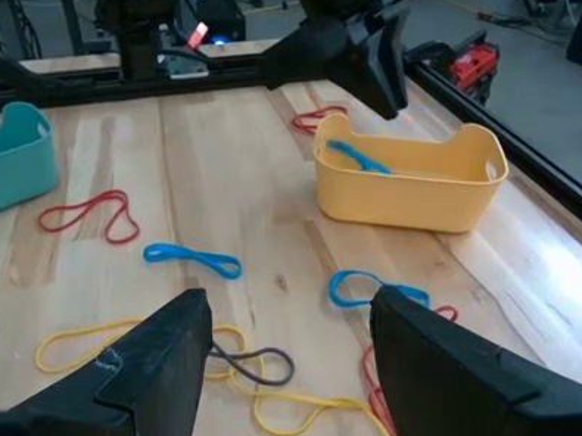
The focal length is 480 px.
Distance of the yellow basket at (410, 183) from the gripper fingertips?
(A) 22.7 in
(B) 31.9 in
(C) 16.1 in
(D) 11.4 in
D
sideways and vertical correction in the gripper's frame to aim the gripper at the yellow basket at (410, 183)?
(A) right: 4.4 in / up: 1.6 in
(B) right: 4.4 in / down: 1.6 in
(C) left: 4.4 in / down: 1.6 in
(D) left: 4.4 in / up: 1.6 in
B
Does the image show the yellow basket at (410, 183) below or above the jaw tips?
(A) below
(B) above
B
